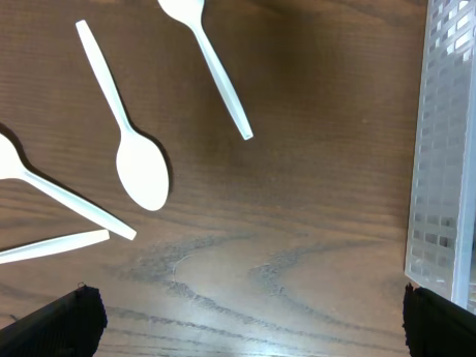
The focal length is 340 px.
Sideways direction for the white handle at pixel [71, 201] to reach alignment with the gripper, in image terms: right.
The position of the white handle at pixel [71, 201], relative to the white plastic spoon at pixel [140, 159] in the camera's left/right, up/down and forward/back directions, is 0.056 m to the left, 0.034 m down and 0.002 m back.
